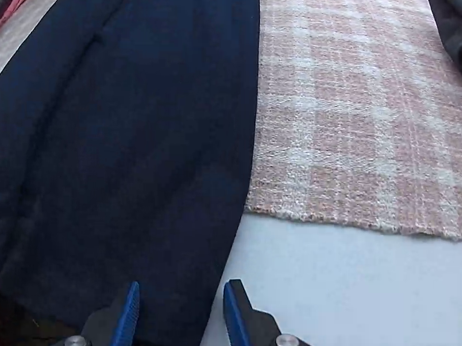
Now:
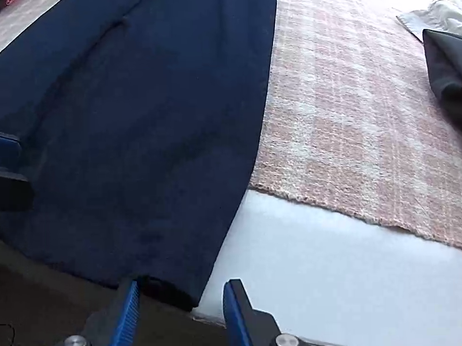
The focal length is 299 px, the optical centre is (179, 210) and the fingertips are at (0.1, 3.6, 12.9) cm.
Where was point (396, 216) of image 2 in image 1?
[418, 220]
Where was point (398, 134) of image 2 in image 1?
[415, 115]
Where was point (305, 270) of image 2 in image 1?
[315, 303]
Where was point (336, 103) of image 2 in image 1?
[339, 89]
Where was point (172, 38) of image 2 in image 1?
[148, 45]
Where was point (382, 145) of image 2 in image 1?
[397, 131]
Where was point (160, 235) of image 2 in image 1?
[157, 282]
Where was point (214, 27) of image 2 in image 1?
[193, 22]
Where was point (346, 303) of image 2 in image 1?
[365, 328]
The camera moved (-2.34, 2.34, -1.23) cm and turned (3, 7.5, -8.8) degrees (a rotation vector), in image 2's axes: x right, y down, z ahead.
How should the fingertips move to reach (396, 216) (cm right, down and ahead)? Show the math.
In image 1: (418, 220)
Lens distortion: too large to triangulate
Estimated depth ≈ 13.4 cm
Right of the camera ≈ 12.1 cm
Down from the camera ≈ 0.3 cm
From the fingertips = (right, down, depth) - fingertips = (12.1, 0.3, 13.4) - (0.1, 3.6, 12.9) = (12.0, -3.3, 0.5) cm
Would the fingertips close on that exact spot? no
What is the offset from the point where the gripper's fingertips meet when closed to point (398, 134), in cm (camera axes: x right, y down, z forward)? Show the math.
In image 1: (415, 115)
Lens distortion: too large to triangulate
Estimated depth ≈ 15.9 cm
Right of the camera ≈ 15.0 cm
Down from the camera ≈ -5.2 cm
From the fingertips = (right, down, depth) - fingertips = (15.0, -5.2, 15.9) - (0.1, 3.6, 12.9) = (14.9, -8.8, 3.0) cm
Would the fingertips close on that exact spot? no
